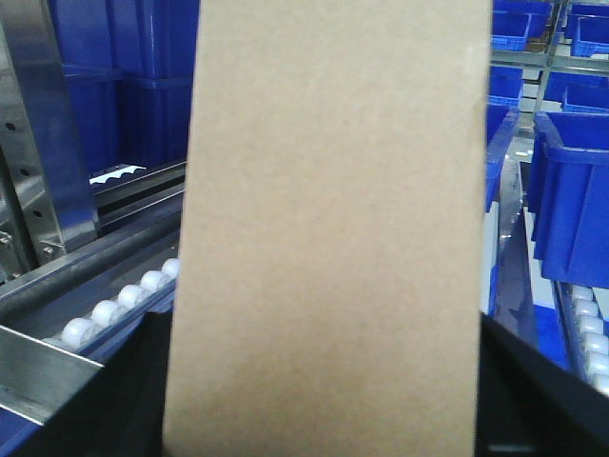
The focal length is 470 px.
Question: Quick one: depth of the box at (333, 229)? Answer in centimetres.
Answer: 8.2cm

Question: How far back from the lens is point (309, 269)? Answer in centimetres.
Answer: 8.2cm

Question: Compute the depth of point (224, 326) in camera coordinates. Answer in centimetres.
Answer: 8.2cm

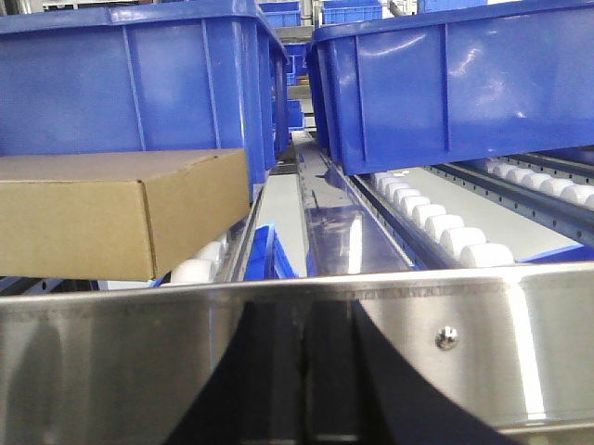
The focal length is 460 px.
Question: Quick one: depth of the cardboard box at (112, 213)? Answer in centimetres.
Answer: 24.1cm

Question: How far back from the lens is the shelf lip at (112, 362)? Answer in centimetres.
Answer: 17.7cm

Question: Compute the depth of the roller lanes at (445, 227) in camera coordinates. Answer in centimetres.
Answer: 33.7cm

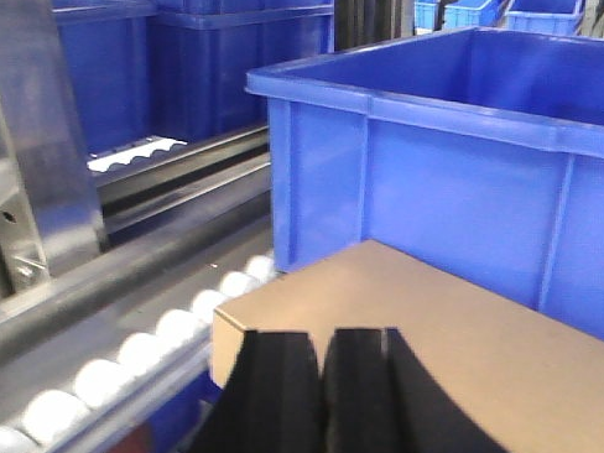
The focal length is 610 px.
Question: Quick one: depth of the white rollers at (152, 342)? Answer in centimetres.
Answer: 44.5cm

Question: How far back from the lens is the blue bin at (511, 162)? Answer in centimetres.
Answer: 38.0cm

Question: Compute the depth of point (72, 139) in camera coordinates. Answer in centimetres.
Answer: 44.5cm

